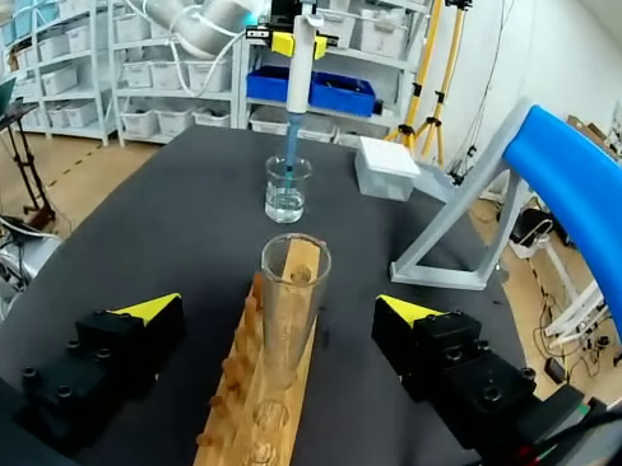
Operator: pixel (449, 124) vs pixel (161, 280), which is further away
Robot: pixel (449, 124)
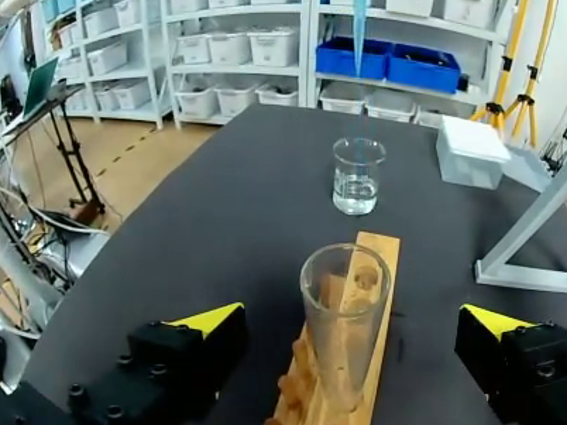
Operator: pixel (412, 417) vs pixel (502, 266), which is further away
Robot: pixel (502, 266)
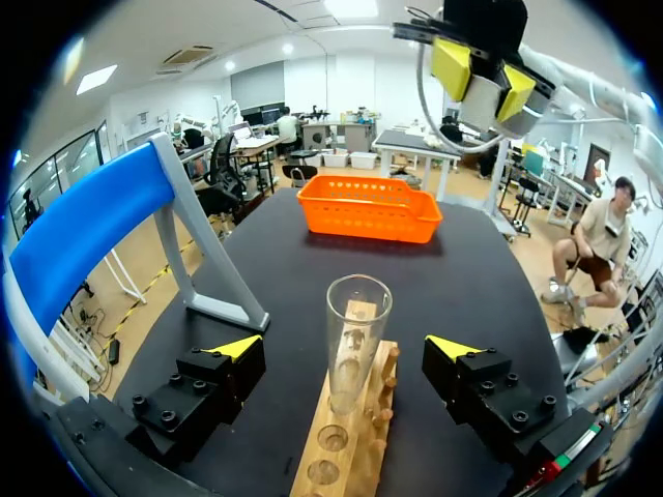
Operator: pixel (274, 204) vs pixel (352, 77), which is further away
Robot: pixel (352, 77)
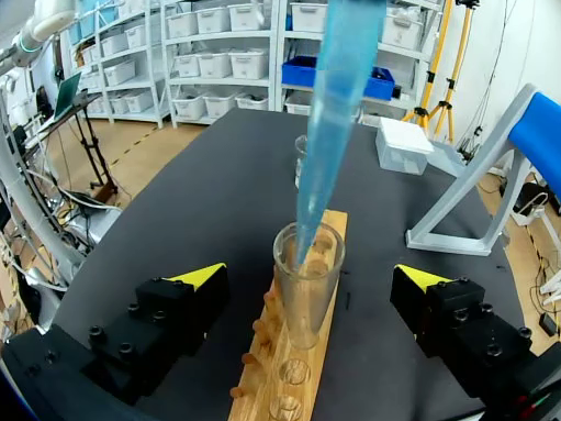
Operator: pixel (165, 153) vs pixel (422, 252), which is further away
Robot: pixel (165, 153)
